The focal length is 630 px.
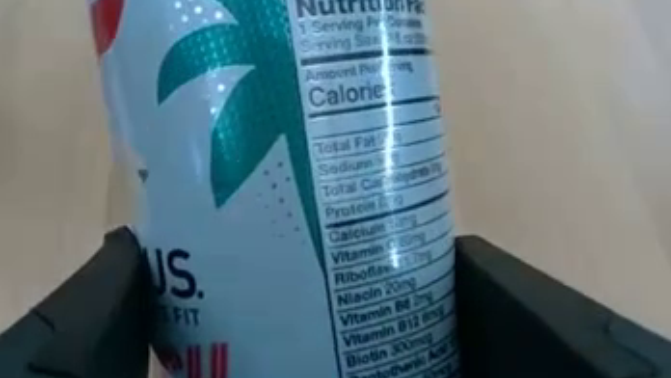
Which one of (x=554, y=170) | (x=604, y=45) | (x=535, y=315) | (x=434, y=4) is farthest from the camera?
(x=604, y=45)

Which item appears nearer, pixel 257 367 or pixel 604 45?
pixel 257 367

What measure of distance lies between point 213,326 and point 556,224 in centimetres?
23.0

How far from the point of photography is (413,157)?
91mm

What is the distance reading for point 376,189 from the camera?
0.287 ft

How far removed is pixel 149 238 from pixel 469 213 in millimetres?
202

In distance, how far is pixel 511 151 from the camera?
302mm

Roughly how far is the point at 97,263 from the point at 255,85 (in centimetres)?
3.5

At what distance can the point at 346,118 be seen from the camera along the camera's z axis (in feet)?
0.280

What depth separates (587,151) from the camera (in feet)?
1.042

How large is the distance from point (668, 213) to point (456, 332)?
0.826 feet

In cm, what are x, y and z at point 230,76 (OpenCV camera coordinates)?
(-1.4, -1.5, 8.2)

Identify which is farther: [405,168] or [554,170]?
[554,170]

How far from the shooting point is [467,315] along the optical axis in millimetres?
97

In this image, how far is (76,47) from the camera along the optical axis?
25.1 cm

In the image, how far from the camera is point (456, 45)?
12.89 inches

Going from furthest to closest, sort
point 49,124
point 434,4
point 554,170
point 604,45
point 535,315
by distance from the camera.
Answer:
point 604,45 → point 434,4 → point 554,170 → point 49,124 → point 535,315

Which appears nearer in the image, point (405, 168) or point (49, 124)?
point (405, 168)

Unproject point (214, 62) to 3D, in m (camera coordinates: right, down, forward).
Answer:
(-0.016, -0.017, 0.082)

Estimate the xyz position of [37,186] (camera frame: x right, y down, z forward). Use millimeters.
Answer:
(-109, -1, 215)

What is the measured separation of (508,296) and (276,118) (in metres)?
0.039

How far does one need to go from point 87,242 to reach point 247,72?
154mm

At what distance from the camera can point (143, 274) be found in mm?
90
